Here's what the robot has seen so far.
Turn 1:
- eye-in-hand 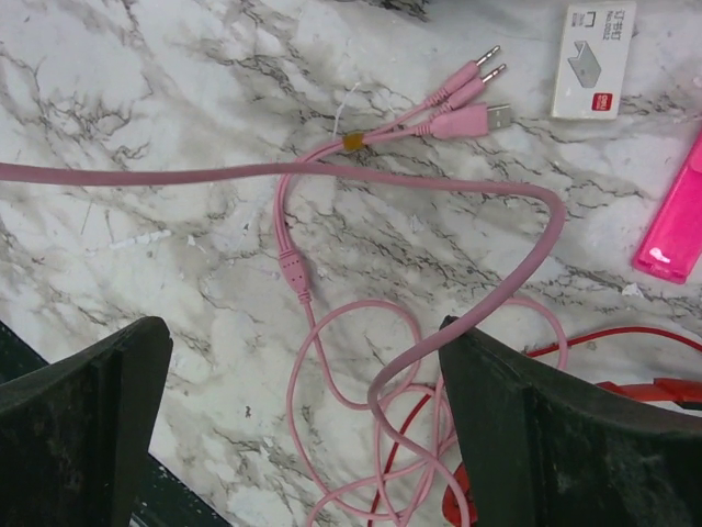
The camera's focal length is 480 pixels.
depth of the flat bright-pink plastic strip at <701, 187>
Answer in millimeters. About 247 mm.
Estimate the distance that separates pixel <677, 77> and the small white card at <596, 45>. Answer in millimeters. About 46 mm, straight-line.
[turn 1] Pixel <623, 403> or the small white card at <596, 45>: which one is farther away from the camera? The small white card at <596, 45>, by depth.
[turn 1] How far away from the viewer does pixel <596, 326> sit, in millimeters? Looks like 276 mm.
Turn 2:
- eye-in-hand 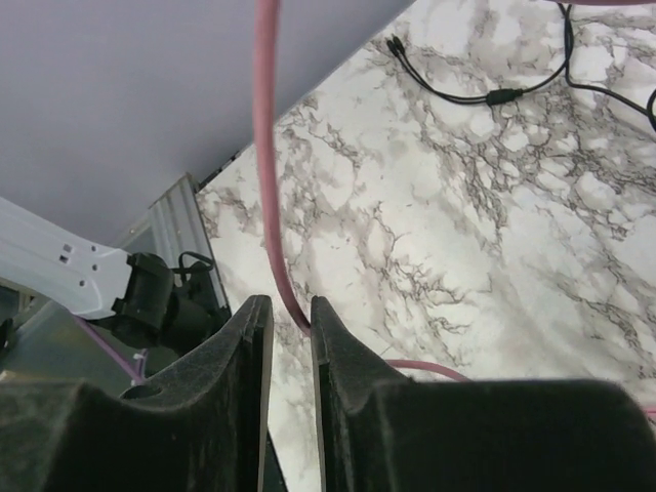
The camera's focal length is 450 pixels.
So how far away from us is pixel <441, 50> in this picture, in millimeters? Roughly 546 mm from the viewpoint.
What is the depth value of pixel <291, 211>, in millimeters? Its depth is about 559 mm.
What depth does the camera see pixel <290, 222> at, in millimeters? The camera is 552 mm from pixel <290, 222>.
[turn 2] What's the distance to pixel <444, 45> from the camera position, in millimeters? It's 547 mm away.
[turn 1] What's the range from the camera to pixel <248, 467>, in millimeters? About 354 mm from the camera.
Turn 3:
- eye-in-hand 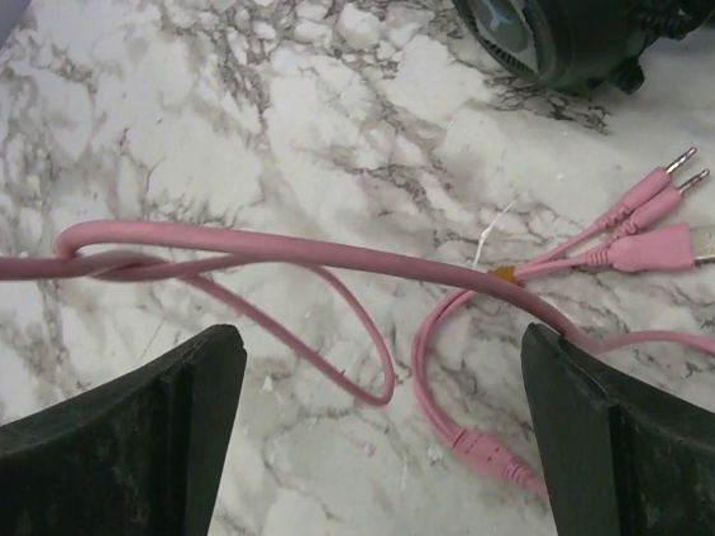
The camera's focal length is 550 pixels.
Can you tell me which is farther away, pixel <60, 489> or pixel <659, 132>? My answer is pixel <659, 132>.
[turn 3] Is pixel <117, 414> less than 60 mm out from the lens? No.
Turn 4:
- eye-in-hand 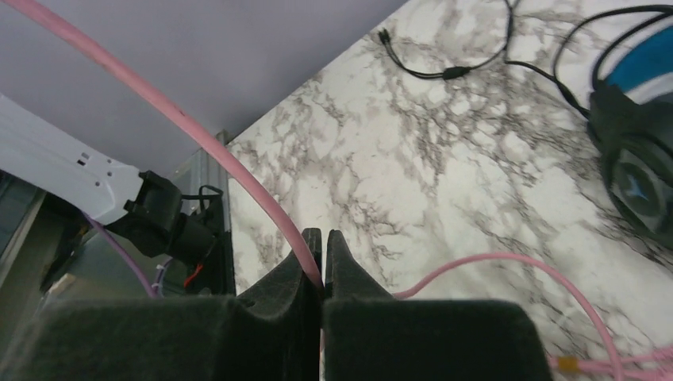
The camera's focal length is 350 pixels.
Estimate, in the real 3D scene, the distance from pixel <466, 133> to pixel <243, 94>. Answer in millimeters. Just about 466 mm.
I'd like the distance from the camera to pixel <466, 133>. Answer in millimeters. It's 379 mm away.
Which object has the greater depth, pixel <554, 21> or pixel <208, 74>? Pixel <208, 74>, I'd say.
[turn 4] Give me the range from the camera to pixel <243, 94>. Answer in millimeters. About 682 mm.
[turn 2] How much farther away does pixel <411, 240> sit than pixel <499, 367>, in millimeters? Just about 94 mm.
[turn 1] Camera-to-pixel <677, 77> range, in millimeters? Maybe 250 mm.
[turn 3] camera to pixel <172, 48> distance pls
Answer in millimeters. Around 416 mm.
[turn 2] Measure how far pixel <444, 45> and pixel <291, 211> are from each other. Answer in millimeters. My estimate is 275 mm.
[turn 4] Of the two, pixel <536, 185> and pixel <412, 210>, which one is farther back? Pixel <412, 210> is further.
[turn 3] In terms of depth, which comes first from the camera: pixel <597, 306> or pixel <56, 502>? It looks like pixel <56, 502> is nearer.
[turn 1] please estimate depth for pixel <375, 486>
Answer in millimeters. It's about 329 mm away.
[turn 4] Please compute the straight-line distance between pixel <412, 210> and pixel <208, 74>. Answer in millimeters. It comes to 484 mm.
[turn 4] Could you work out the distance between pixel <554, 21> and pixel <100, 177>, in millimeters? roughly 546 mm
